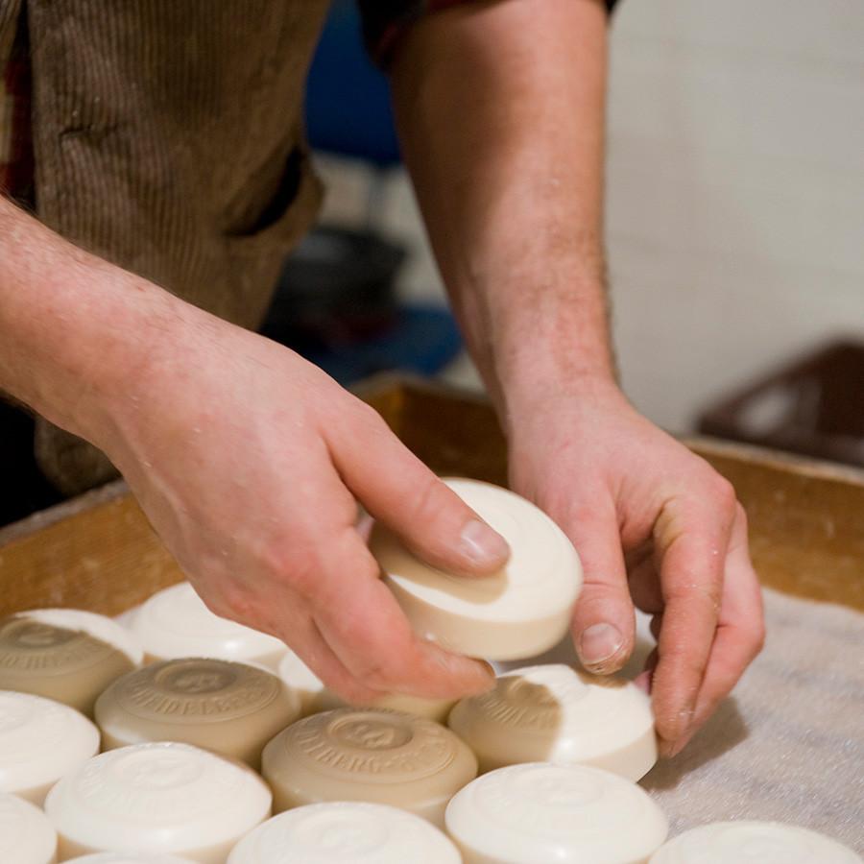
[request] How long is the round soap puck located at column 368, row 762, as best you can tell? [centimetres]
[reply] 7.4 centimetres
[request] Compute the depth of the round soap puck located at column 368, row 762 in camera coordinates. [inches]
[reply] 24.8 inches
